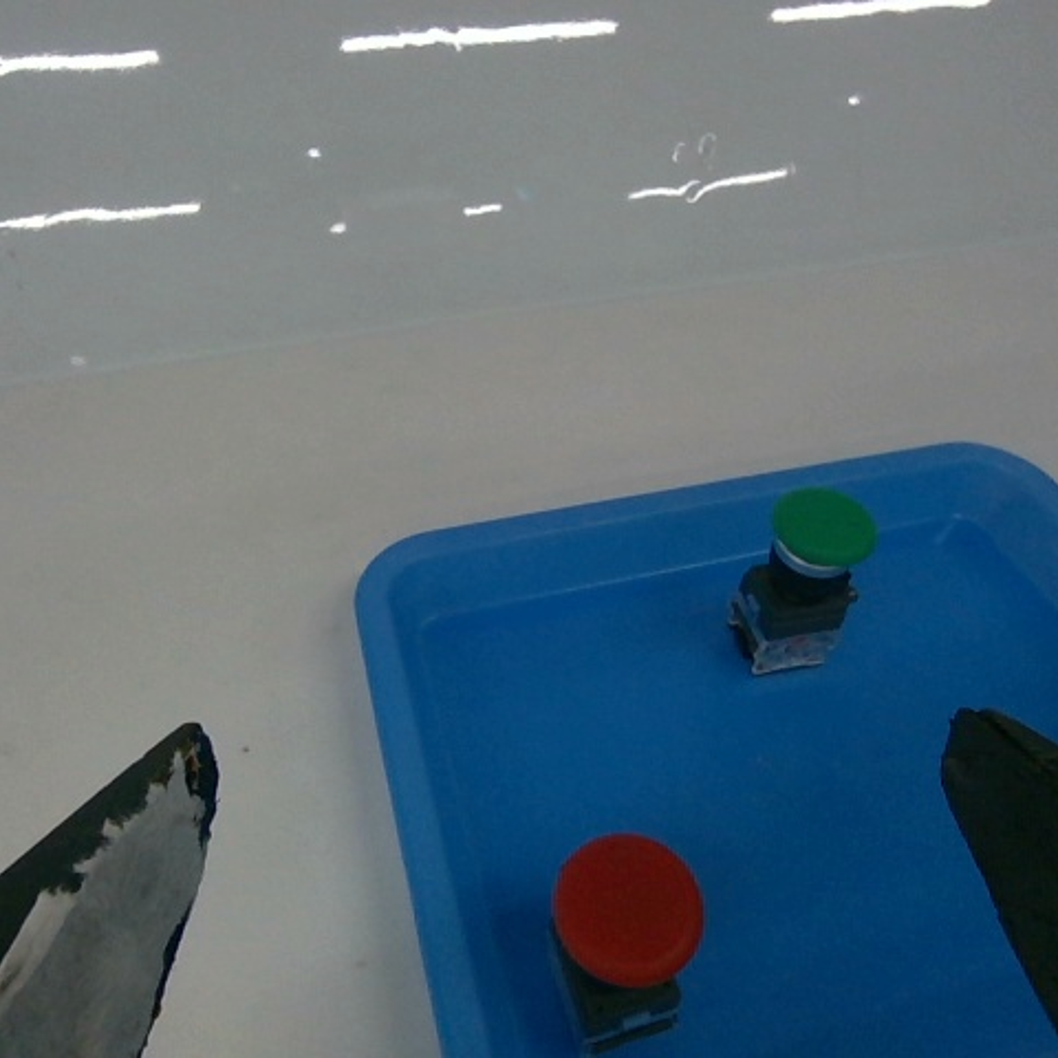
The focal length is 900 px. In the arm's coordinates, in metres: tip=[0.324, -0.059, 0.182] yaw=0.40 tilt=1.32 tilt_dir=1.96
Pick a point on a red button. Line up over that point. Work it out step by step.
Red button: pixel (624, 922)
Spot straight below the gripper: below the image
Offset right in the image ≈ 0.021 m
Offset up in the image ≈ 0.035 m
Image right, in the arm's axes = (cos(yaw), sin(yaw)) = (cos(0.40), sin(0.40)) = (0.921, 0.389)
Image up, in the arm's axes = (-sin(yaw), cos(yaw)) = (-0.389, 0.921)
Move = offset right × image right + offset up × image up = 0.021 × (0.921, 0.389) + 0.035 × (-0.389, 0.921) = (0.006, 0.040) m
Goal = tip + move = (0.324, -0.059) + (0.006, 0.040) = (0.330, -0.019) m
Distance to move = √(0.006² + 0.040²) = 0.040 m
Already lined up (within 0.02 m)? 0.040 ≥ 0.02, so no
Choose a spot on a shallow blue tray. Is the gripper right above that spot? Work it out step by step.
Shallow blue tray: pixel (450, 730)
Spot straight below the gripper: below the image
Offset right in the image ≈ -0.027 m
Offset up in the image ≈ 0.139 m
Image right, in the arm's axes = (cos(yaw), sin(yaw)) = (cos(0.40), sin(0.40)) = (0.921, 0.389)
Image up, in the arm's axes = (-sin(yaw), cos(yaw)) = (-0.389, 0.921)
Move = offset right × image right + offset up × image up = -0.027 × (0.921, 0.389) + 0.139 × (-0.389, 0.921) = (-0.079, 0.118) m
Goal = tip + move = (0.324, -0.059) + (-0.079, 0.118) = (0.245, 0.059) m
Distance to move = √((-0.079)² + 0.118²) = 0.142 m
Lined up (within 0.02 m)? 0.142 ≥ 0.02, so no
